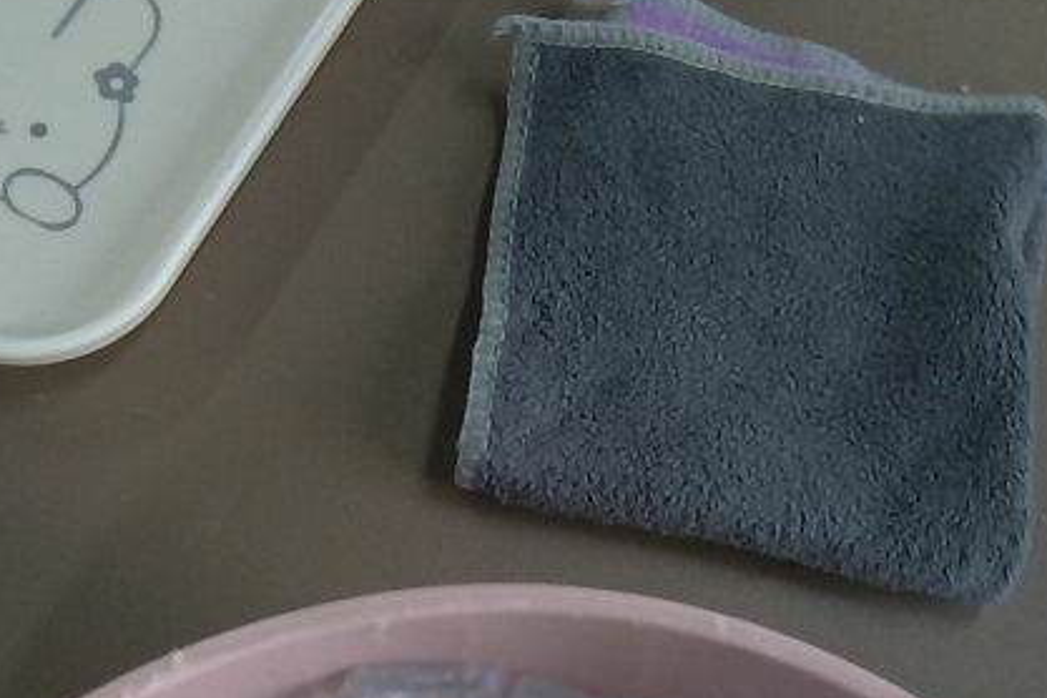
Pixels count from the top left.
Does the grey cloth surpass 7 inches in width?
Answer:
no
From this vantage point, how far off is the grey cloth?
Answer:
about 10.2 inches
